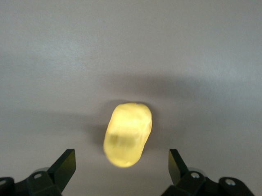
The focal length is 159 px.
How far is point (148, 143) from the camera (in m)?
0.243
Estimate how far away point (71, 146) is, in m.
0.241
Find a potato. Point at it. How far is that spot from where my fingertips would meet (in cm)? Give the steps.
Where the fingertips would meet: at (122, 159), depth ≈ 16.4 cm
Potato: at (127, 133), depth ≈ 19.4 cm
Forward = object depth − fingertip depth = 19.4 − 16.4 = 3.0 cm
Right of the fingertips ≈ 0.5 cm
Down from the fingertips ≈ -2.1 cm
Straight-line distance = √(forward² + right² + down²) = √(3.0² + 0.5² + (-2.1)²) = 3.7 cm
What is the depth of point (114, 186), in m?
0.255
